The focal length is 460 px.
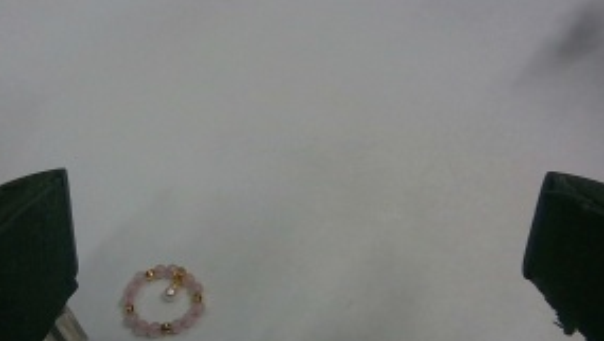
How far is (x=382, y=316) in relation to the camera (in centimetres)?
16.2

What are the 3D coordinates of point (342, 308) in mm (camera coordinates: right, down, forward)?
(14, 48, 162)

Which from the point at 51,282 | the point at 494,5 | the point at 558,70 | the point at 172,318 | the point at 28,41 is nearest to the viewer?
the point at 51,282

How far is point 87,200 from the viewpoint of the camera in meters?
0.18

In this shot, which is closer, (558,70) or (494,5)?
(558,70)

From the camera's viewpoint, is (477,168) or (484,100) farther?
(484,100)

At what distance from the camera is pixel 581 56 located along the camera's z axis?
0.28 m

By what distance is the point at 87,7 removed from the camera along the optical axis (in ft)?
0.87

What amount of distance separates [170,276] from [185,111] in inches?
3.43

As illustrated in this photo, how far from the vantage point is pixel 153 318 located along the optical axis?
15.0cm

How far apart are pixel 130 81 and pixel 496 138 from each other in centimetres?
18.1

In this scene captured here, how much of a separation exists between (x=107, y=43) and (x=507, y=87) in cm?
21.7

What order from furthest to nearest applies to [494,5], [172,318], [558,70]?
[494,5], [558,70], [172,318]

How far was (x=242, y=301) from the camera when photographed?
0.16 meters

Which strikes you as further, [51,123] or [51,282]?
[51,123]

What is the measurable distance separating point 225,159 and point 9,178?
9.0 centimetres

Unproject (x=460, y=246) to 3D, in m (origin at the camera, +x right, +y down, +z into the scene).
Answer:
(0.061, 0.030, 0.185)

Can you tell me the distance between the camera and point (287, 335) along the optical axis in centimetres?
15.3

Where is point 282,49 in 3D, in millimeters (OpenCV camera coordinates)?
(-11, -67, 256)

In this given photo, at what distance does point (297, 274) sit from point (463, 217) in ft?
0.24

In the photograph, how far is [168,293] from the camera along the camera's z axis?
15.7 centimetres

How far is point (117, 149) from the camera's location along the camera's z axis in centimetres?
19.6
